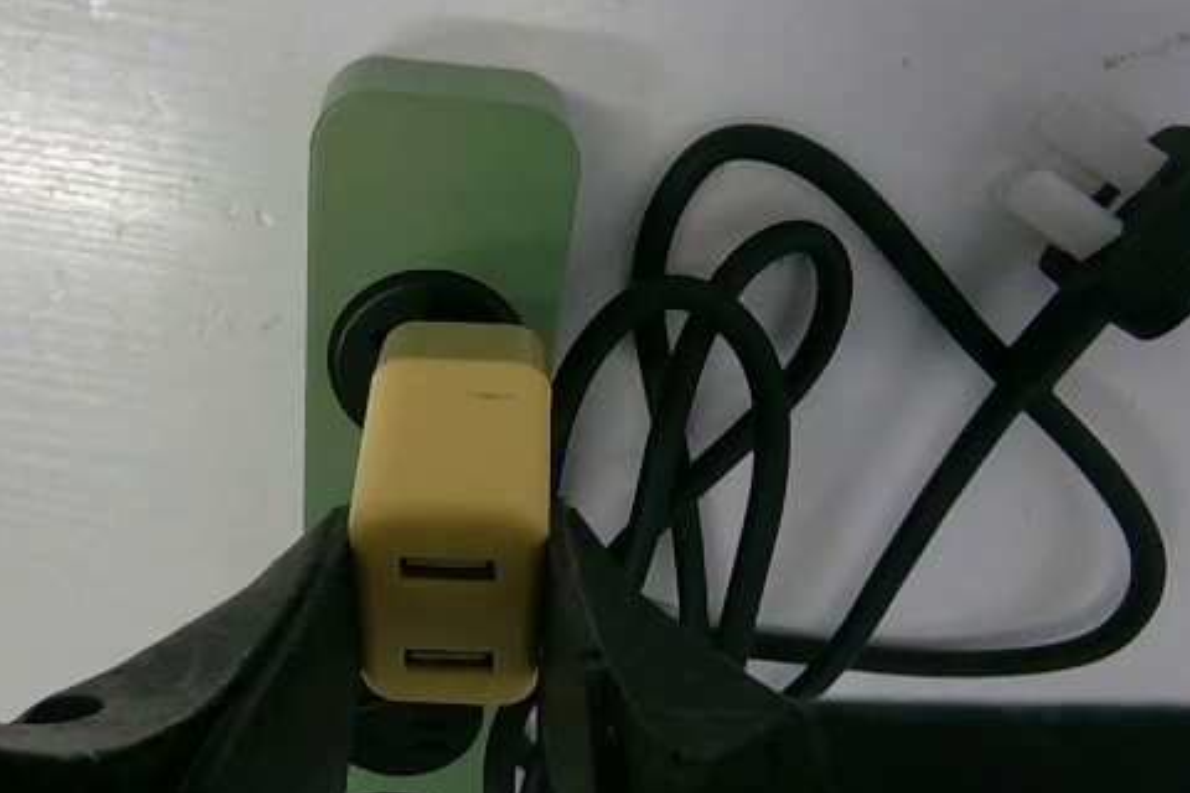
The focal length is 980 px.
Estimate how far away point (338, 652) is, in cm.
10.6
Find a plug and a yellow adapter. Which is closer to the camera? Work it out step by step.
Plug: pixel (1146, 249), depth ≈ 17.1 cm
Yellow adapter: pixel (452, 469), depth ≈ 12.3 cm
Comparison: 12.3 < 17.1
Answer: yellow adapter
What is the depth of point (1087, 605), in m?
0.25
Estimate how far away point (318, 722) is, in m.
0.10
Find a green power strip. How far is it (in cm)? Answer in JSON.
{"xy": [442, 162], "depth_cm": 16.2}
